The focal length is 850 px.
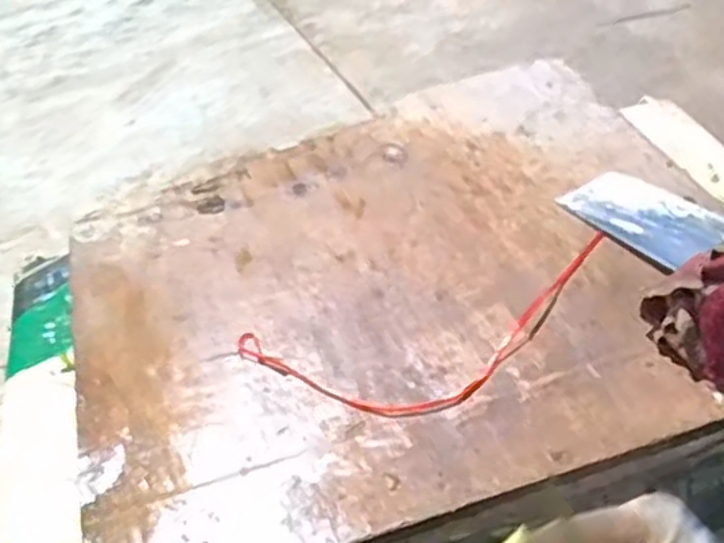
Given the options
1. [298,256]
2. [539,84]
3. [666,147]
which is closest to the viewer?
[298,256]

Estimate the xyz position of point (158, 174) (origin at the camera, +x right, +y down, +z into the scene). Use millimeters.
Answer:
(-388, -185, 1647)

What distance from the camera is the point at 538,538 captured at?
33.8cm

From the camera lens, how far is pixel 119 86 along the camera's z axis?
194.5 cm

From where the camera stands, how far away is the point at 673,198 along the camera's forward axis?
2.317 ft

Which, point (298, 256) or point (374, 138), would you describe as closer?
point (298, 256)

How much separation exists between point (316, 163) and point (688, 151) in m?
0.346

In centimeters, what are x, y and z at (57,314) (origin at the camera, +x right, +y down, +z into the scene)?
(-24.9, 3.6, 70.7)

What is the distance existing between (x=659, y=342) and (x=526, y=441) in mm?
127

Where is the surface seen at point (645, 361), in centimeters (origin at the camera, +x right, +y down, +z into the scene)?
(19.4, 6.2, 57.1)

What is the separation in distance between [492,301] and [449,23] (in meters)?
1.483

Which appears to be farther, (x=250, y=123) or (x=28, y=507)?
(x=250, y=123)

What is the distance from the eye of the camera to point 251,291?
0.673 metres

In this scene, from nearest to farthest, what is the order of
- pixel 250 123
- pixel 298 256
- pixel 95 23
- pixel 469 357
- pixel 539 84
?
pixel 469 357, pixel 298 256, pixel 539 84, pixel 250 123, pixel 95 23

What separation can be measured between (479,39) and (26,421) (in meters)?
1.546

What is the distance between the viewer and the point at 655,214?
68.5 cm

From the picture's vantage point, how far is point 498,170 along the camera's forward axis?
77.5 centimetres

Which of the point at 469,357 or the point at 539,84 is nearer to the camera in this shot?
the point at 469,357

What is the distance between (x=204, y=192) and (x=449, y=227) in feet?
0.785

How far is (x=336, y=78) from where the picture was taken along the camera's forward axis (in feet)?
6.020

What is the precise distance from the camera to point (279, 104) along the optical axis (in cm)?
177.8

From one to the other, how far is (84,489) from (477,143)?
473 millimetres

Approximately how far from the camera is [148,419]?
581 mm
